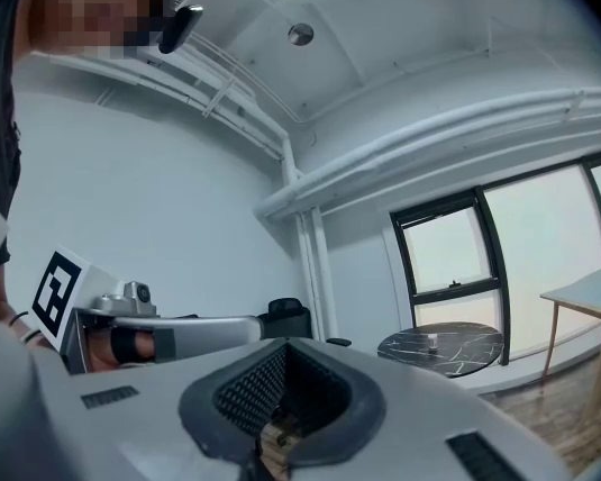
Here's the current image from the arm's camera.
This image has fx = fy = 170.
1. Need the camera-distance difference: the spot at pixel (293, 219) minus the spot at pixel (440, 177). [feet]
2.4
2. Distance from camera: which is greater, the spot at pixel (282, 160) or the spot at pixel (445, 193)?
spot at pixel (282, 160)
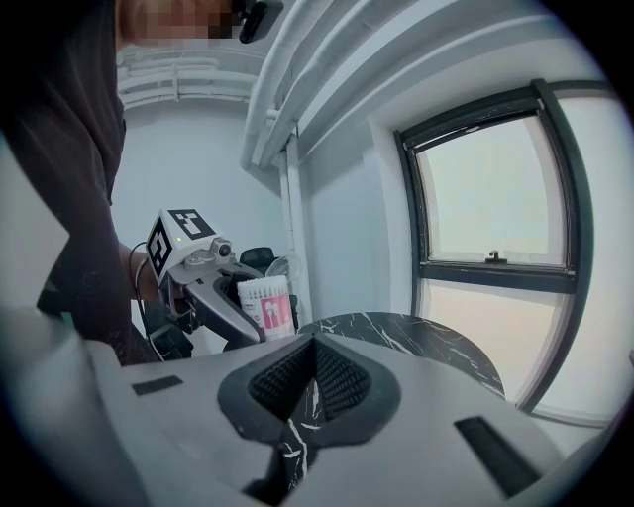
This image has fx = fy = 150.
3. Distance from camera: which is greater, the spot at pixel (311, 240) or the spot at pixel (401, 208)?
spot at pixel (311, 240)
